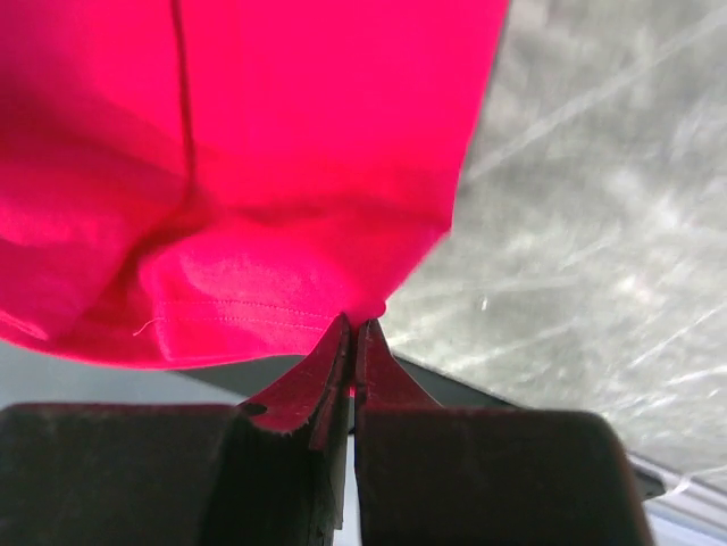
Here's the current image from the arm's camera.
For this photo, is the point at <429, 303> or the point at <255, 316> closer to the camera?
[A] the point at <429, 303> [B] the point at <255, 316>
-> B
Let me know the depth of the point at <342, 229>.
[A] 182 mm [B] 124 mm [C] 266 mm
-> A
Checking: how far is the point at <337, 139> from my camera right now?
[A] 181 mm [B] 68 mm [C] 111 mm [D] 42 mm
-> A
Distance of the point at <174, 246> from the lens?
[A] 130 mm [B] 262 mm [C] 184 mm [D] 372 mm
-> C
